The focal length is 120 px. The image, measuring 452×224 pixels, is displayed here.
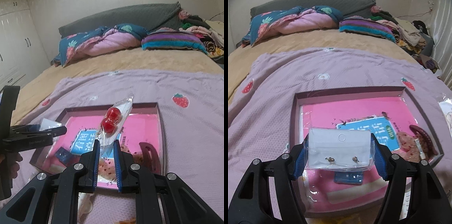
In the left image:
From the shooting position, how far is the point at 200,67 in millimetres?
505

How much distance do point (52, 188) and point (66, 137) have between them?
0.289 m

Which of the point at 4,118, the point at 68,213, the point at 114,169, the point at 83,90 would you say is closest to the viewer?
the point at 68,213

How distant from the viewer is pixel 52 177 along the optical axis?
0.065m

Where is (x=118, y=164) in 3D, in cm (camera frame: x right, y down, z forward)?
(0.6, 4.0, 8.6)

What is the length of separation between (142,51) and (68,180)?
3.527 ft

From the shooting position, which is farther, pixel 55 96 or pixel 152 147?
pixel 55 96

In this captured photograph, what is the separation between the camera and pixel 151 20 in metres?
1.331

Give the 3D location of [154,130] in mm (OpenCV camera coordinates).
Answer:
(105, 46, 285)

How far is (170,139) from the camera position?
0.247 meters

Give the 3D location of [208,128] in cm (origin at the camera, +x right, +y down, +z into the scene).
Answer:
(24.5, 4.0, 23.0)

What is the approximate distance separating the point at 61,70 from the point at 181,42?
3.950 ft

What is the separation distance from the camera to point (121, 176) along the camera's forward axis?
0.072 meters

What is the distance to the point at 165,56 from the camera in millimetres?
737

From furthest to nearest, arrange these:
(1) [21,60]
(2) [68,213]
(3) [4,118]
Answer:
(1) [21,60] > (3) [4,118] > (2) [68,213]

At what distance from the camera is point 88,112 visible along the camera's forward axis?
1.250 ft

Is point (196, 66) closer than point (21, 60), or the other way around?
point (196, 66)

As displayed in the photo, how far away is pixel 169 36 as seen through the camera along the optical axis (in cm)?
81.0

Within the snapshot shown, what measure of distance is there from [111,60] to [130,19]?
116.9 centimetres

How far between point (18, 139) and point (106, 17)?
2.051m

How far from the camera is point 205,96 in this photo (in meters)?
0.317

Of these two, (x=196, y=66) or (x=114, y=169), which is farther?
(x=196, y=66)

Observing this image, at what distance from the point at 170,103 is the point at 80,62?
1033mm
